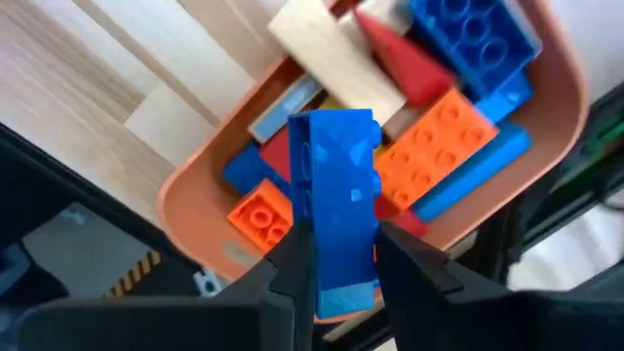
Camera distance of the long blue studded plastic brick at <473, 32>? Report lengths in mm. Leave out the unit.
146
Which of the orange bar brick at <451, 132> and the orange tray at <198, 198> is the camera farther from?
orange tray
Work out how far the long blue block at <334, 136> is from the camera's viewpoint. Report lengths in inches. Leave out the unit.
3.7
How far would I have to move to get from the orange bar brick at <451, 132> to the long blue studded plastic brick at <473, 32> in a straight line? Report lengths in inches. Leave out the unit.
1.9
